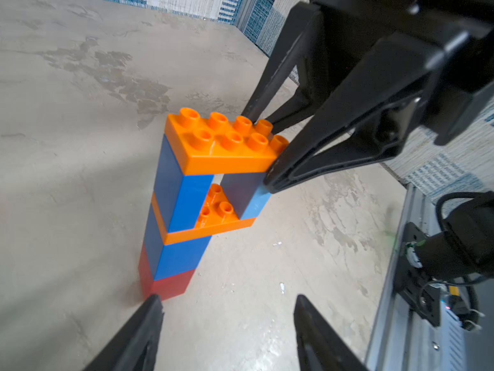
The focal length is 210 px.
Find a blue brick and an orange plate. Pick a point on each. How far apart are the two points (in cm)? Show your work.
Blue brick: pixel (181, 192), depth ≈ 9.4 cm
Orange plate: pixel (212, 147), depth ≈ 9.3 cm
Gap across the image ≈ 2.3 cm
Depth gap = 9.4 − 9.3 = 0.1 cm
Distance = √(gap across the image² + depth gap²) = √(2.3² + 0.1²) = 2.3 cm
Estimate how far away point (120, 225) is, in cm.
20.1
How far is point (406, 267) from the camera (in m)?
0.349
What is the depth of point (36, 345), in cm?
13.7
